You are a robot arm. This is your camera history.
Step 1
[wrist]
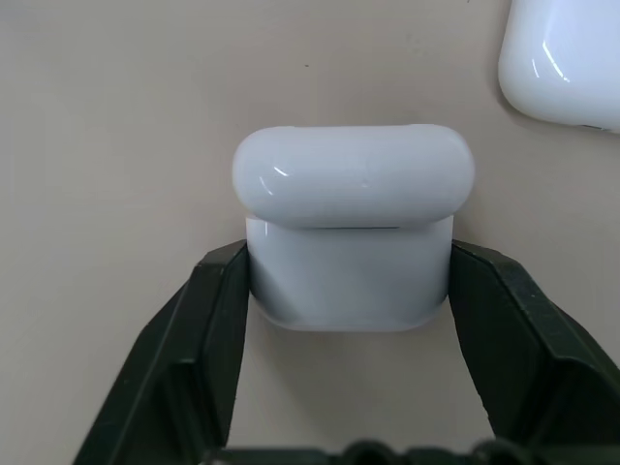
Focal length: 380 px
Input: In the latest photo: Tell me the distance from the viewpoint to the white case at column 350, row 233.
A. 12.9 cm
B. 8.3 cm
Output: B
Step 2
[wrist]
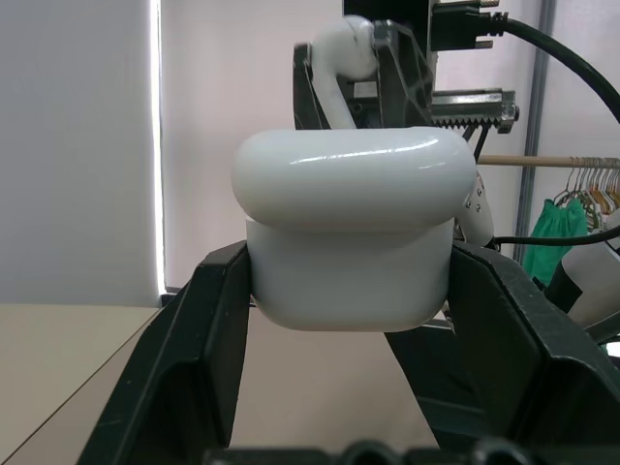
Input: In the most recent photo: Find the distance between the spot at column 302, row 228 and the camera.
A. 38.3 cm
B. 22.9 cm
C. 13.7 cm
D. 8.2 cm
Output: D
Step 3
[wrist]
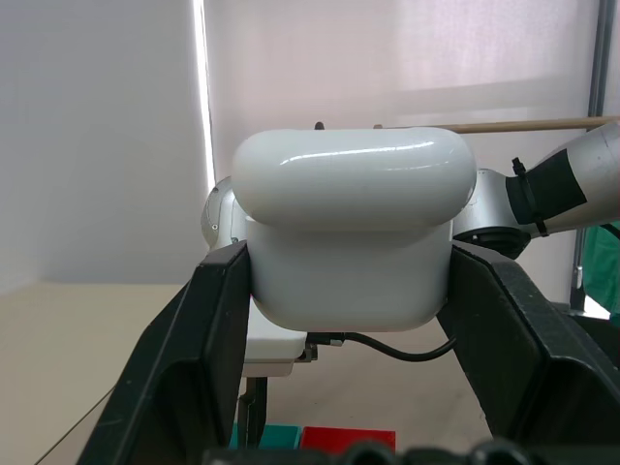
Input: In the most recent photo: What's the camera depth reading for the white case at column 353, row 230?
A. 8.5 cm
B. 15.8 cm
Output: A
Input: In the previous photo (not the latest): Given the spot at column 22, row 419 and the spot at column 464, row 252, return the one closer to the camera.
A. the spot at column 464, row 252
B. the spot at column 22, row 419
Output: A
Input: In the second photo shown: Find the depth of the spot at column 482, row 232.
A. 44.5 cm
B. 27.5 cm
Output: B
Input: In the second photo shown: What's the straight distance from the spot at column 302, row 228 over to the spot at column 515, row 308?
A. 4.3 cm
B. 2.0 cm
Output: A
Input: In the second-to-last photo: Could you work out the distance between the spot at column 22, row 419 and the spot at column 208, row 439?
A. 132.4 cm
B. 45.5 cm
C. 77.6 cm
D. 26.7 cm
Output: B
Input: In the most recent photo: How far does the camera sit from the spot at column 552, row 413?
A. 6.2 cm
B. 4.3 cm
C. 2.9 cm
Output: A
